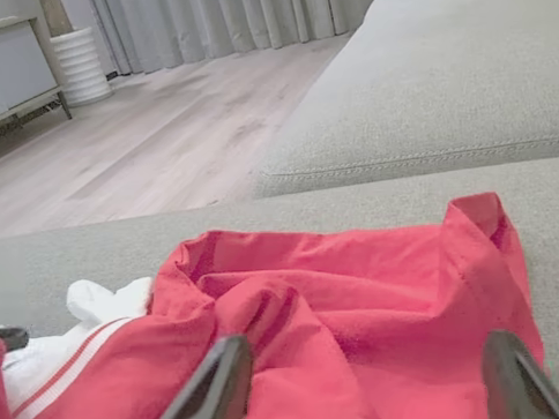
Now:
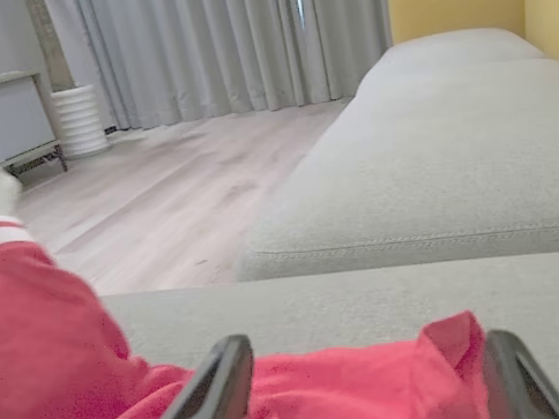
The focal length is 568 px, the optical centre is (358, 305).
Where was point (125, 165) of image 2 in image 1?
[129, 110]
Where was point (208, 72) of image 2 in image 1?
[208, 10]
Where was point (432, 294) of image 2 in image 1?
[454, 194]
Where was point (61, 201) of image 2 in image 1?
[68, 148]
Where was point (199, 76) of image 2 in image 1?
[199, 15]
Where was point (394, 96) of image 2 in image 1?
[404, 18]
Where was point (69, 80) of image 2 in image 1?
[67, 23]
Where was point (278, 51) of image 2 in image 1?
out of view
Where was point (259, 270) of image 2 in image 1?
[275, 193]
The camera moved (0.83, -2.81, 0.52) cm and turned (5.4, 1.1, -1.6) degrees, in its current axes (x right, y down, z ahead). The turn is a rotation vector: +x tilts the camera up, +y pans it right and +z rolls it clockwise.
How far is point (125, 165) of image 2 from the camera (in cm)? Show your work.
Match in image 1: (129, 110)
Lens distortion: small
Corrected for the turn = (129, 110) rotated by (-5.4, -1.1, 1.6) degrees = (128, 161)
Shift in y = 161 - 165 = -4 px, too small to triangulate
Depth ≈ 275.9 cm
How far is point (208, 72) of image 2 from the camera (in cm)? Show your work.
Match in image 1: (208, 10)
Lens distortion: small
Corrected for the turn = (208, 10) rotated by (-5.4, -1.1, 1.6) degrees = (210, 70)
Shift in x = 210 - 208 = 2 px, too small to triangulate
Depth ≈ 361.0 cm
